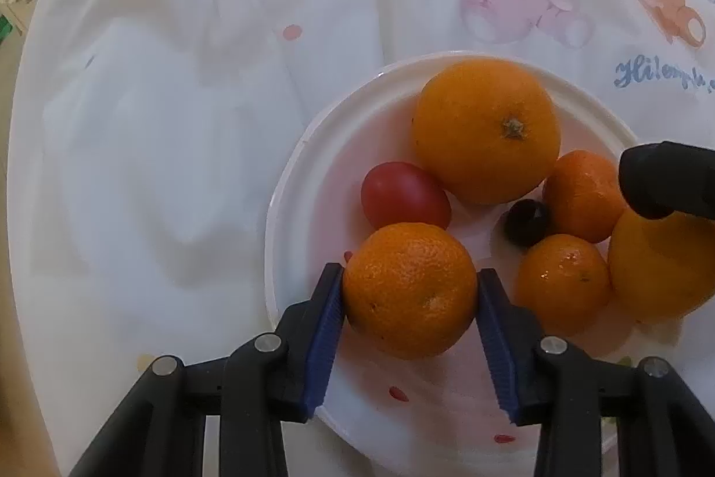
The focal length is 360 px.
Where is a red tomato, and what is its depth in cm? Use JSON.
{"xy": [398, 192], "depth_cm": 13.6}
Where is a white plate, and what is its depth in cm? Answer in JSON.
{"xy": [430, 419], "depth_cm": 11.7}
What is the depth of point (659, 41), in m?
0.202
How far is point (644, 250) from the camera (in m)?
0.113
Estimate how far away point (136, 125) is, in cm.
13.9
